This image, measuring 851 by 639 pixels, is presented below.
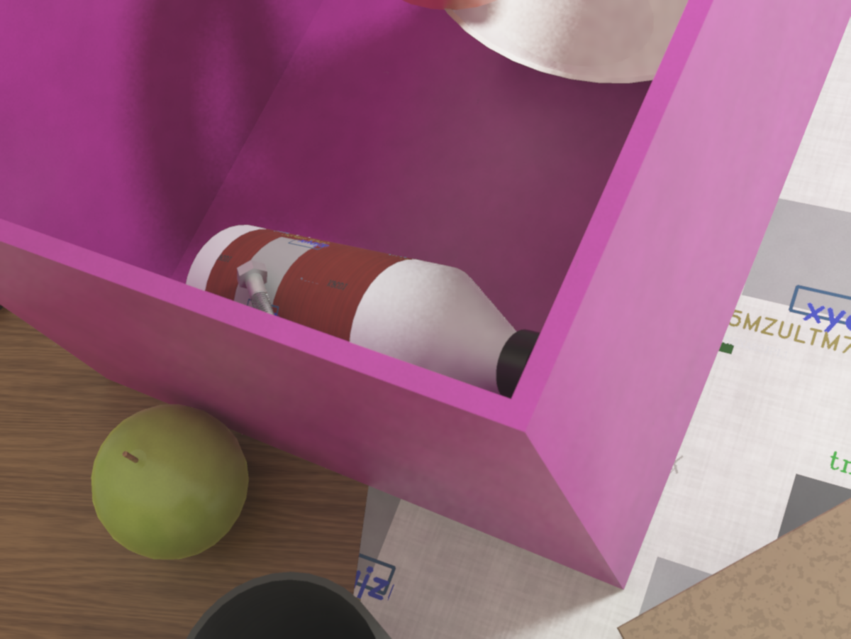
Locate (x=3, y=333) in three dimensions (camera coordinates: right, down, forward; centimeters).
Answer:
(-24.1, 0.8, 66.7)

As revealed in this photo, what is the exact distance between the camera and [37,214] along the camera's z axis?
543mm

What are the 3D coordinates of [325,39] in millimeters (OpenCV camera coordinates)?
(-59, -164, 686)

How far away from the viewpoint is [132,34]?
0.564 meters

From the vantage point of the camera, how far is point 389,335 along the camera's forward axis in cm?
47.4

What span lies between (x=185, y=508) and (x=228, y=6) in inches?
10.59

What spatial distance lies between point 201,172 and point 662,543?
31.6 centimetres

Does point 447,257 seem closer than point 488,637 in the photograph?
No

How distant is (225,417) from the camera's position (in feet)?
1.866

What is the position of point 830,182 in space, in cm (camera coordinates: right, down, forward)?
(19.6, -6.6, 56.6)

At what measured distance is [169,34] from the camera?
0.587 metres

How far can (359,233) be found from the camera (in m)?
0.624

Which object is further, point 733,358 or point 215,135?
point 215,135

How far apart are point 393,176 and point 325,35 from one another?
0.368ft

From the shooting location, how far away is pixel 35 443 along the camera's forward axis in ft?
2.069

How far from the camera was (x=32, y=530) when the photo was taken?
610mm

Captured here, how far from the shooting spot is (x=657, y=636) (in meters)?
0.471

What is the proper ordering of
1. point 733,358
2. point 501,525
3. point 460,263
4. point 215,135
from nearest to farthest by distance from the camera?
point 501,525, point 733,358, point 460,263, point 215,135

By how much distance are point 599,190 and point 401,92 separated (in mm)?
133

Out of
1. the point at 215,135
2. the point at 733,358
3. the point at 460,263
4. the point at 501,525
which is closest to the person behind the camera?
the point at 501,525

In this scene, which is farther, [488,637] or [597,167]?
[597,167]

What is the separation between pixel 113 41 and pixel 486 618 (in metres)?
0.319

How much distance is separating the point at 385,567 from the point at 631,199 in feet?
0.871
